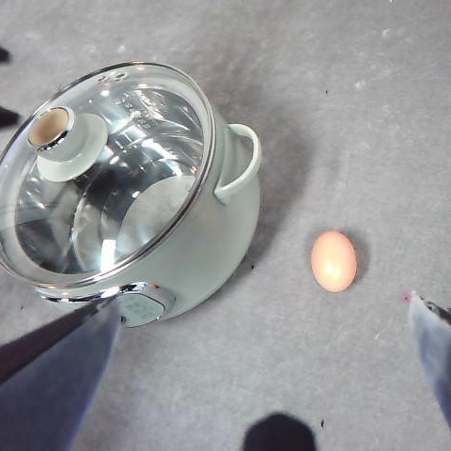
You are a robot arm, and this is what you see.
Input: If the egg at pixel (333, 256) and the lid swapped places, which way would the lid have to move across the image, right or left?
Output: right
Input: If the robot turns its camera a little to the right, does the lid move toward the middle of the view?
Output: no
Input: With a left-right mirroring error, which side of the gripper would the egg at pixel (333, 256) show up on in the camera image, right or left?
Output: left
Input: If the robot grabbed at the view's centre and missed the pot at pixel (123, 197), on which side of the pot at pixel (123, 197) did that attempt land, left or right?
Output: right
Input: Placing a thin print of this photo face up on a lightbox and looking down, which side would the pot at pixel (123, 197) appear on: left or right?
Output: left
